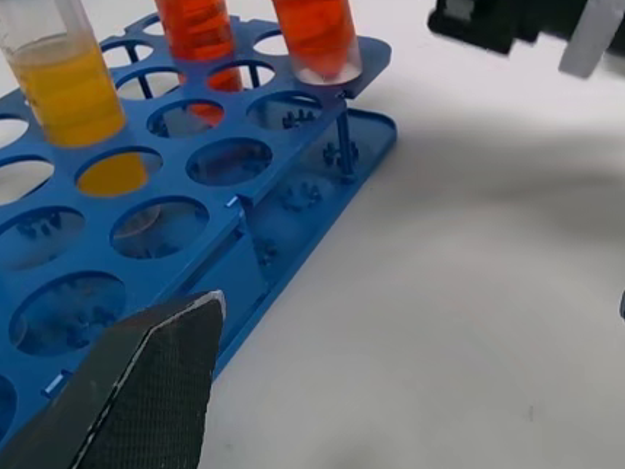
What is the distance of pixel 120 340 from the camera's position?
0.075m

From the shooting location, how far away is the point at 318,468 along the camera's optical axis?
6.06 inches

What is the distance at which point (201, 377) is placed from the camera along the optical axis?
91mm

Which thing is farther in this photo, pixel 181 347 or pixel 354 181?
pixel 354 181

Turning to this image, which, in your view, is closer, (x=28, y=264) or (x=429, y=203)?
(x=28, y=264)

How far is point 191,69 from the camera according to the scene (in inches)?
9.80

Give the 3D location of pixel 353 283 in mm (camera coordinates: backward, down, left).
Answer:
(-205, 18, -15)

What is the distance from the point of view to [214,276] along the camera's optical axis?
0.560ft

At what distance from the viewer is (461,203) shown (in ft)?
0.756

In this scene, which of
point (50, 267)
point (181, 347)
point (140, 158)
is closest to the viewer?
point (181, 347)

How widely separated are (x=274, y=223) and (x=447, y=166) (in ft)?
0.265

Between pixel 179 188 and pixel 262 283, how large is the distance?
0.041m

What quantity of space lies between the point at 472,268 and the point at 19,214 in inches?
5.83

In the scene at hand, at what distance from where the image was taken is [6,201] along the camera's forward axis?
0.741 feet

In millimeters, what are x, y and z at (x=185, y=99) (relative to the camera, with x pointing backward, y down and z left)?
(-230, -52, 48)

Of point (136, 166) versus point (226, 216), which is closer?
point (226, 216)

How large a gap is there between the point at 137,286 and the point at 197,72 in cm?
12.3

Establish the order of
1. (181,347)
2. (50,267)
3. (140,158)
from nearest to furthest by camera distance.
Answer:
(181,347)
(50,267)
(140,158)

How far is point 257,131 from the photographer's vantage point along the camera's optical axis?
0.670ft

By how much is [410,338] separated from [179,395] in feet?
0.372

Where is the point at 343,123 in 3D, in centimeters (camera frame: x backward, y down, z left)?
(-22.4, -4.3, -1.2)

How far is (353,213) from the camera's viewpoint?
23.5 cm

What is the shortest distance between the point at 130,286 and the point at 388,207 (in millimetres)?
116
